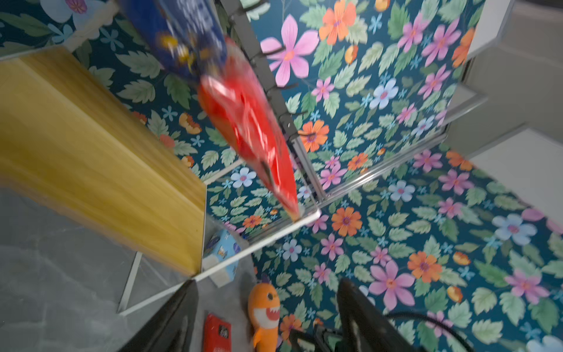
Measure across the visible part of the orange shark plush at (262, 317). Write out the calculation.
True span ~ 9.2 cm
Endpoints: (249, 317), (279, 317)
Apparent span = 279 - 249 = 30 px
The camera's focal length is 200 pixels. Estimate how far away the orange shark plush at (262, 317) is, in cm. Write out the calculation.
Depth = focal length * true span / apparent span = 200 * 9.2 / 30 = 61.3 cm
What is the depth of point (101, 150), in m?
0.241
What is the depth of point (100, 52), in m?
0.357
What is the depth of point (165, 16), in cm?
7.7
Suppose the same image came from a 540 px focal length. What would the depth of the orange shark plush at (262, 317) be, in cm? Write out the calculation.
Depth = focal length * true span / apparent span = 540 * 9.2 / 30 = 165.6 cm
